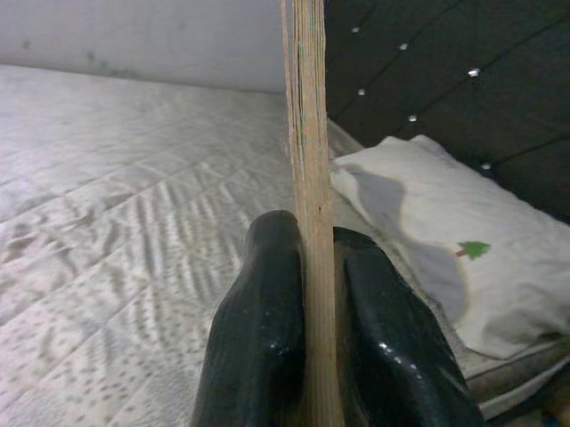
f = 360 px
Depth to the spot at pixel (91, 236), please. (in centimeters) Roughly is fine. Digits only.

61

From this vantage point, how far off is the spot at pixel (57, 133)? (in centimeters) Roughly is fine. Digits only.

86

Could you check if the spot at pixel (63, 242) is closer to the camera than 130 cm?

yes

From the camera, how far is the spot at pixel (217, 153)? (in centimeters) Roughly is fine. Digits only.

97

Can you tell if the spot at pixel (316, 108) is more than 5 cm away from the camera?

yes

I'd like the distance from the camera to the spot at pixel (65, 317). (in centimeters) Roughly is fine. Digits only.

48

